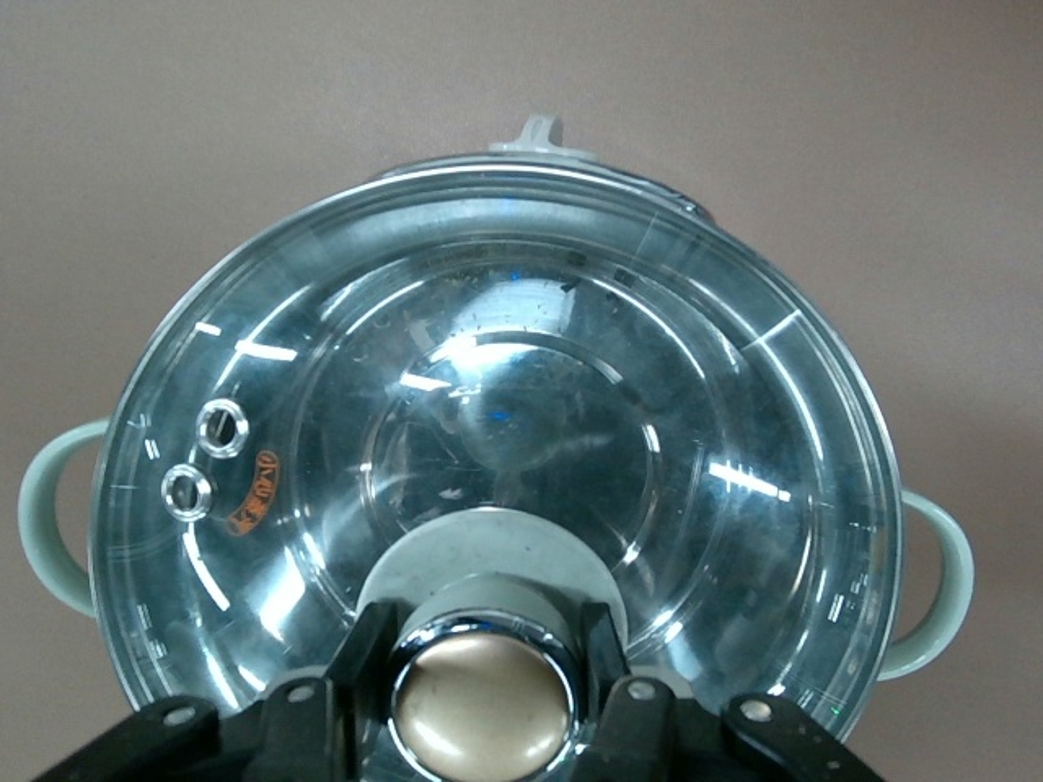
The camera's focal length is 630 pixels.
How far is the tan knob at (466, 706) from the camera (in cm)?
12.9
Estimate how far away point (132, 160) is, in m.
0.29
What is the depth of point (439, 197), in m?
0.17
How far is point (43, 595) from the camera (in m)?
0.34
